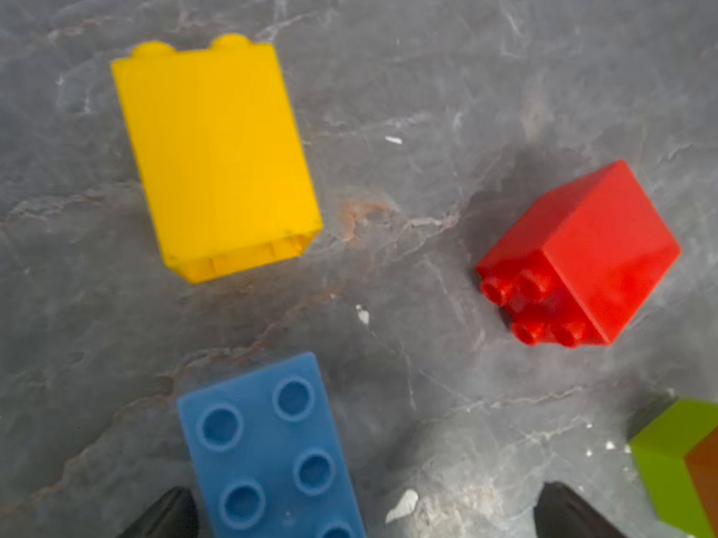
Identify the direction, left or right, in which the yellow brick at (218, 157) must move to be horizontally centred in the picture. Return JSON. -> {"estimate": "right"}
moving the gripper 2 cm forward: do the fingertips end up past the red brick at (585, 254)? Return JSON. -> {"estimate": false}
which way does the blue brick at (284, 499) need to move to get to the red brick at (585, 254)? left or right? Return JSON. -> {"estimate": "right"}
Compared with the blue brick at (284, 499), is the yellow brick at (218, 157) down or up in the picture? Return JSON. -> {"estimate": "up"}
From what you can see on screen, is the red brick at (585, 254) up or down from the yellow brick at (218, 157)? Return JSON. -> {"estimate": "down"}
